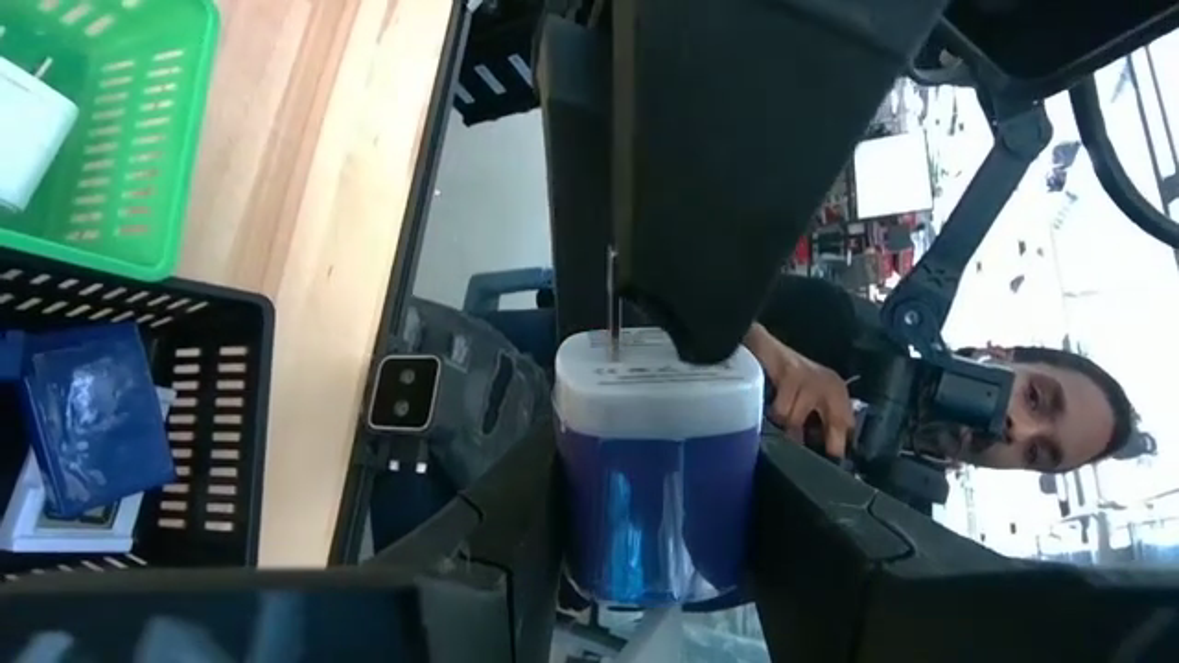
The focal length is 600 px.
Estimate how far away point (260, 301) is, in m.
0.233
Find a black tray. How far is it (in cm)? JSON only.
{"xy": [203, 350], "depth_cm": 24.2}
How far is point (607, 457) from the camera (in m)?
0.080
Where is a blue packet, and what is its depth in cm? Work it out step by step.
Pixel: (93, 415)
Opposite edges: (81, 327), (110, 505)
Size in the image = sqrt((110 - 81)^2 + (505 - 327)^2) = 180 px
Physical size ≈ 6.2 cm
Distance from the camera = focal length * physical size / size in the image = 600 * 6.2 / 180 = 20.7 cm
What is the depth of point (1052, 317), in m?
3.284
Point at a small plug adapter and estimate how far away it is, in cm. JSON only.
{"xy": [658, 461], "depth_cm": 7.9}
